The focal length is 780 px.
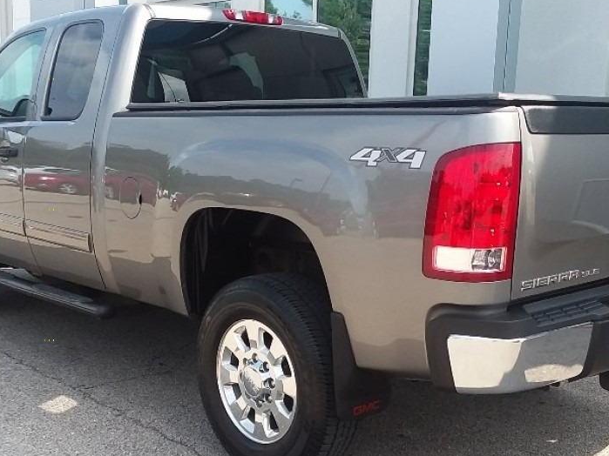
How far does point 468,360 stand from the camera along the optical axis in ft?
8.27

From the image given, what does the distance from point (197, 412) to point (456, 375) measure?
6.04 ft

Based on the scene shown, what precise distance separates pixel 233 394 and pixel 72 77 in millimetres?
2041

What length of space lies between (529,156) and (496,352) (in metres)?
0.64

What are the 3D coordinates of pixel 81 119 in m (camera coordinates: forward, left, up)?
(4.04, 1.15, 0.56)

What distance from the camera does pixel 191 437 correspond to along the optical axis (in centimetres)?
367

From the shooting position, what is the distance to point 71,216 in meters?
4.06

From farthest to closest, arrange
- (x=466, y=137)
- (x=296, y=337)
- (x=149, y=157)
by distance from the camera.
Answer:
(x=149, y=157), (x=296, y=337), (x=466, y=137)

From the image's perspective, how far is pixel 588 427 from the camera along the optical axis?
12.7 ft

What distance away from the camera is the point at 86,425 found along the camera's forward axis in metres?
3.80

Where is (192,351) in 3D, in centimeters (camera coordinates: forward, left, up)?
(500, 72, -79)

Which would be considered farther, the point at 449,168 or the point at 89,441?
the point at 89,441

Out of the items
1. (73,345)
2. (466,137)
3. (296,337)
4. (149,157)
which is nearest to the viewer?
(466,137)

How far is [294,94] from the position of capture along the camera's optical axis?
15.8 ft

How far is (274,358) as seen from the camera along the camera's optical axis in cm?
315

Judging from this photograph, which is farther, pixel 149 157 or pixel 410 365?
pixel 149 157

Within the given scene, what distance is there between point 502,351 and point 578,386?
87.4 inches

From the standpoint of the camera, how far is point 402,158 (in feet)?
8.51

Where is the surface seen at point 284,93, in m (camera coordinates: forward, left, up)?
(4.77, 0.12, 0.82)

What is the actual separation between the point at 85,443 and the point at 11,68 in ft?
8.30

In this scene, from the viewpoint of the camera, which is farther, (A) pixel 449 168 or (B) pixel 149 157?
(B) pixel 149 157

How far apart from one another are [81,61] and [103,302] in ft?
4.32

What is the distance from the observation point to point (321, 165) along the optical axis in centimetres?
283
